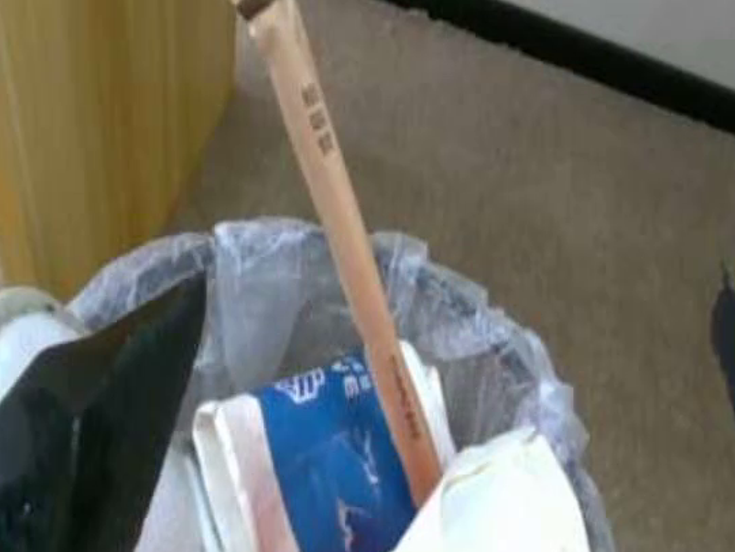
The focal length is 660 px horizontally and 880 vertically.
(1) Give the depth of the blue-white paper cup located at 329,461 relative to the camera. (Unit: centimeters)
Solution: 27.3 centimeters
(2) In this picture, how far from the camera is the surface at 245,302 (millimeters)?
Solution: 304 millimeters
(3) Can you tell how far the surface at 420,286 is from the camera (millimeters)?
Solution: 276 millimeters
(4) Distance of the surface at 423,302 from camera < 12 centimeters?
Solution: no
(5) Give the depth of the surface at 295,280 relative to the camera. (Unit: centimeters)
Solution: 30.9 centimeters
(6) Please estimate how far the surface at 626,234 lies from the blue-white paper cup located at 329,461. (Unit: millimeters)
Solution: 614 millimeters
